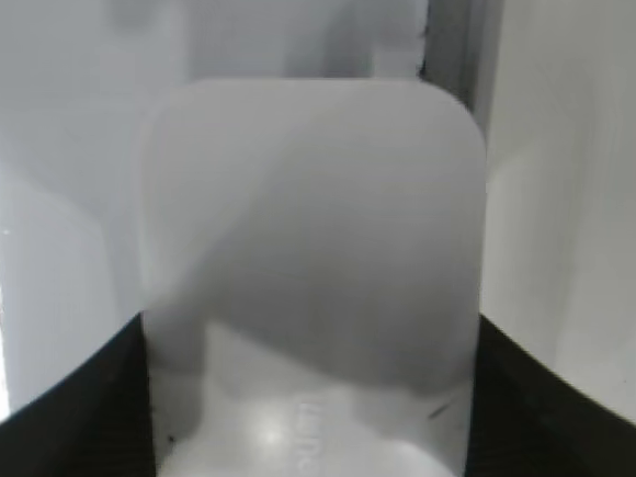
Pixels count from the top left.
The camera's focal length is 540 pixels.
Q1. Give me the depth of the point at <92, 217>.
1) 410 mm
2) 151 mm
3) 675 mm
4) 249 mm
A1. 2)

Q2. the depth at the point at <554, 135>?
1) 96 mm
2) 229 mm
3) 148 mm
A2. 3)

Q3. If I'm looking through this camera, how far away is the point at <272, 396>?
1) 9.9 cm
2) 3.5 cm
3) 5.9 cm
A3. 1)

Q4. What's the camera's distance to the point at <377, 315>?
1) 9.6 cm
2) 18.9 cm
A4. 1)

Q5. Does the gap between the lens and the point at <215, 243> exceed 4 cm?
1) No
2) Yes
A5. 2)

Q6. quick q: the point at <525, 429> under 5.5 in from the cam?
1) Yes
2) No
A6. 1)

